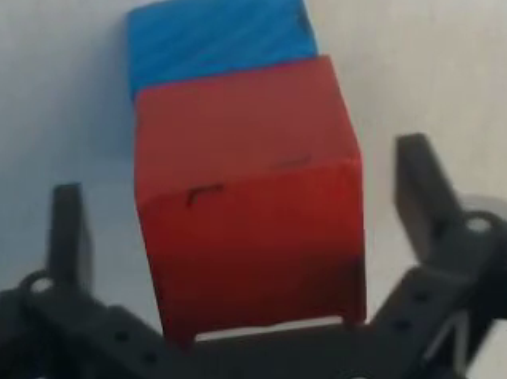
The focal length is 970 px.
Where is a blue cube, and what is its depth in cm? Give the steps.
Position in the image: (243, 26)
Edge pixels: (130, 52), (306, 12)
Size in the image = √((306 − 130)² + (52 − 12)²) = 180 px
Real size ≈ 4.8 cm
Distance from the camera = focal length × real size / size in the image = 970 × 4.8 / 180 = 25.9 cm
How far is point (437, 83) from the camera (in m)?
0.30
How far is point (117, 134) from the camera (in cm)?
31.4
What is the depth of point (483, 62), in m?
0.30
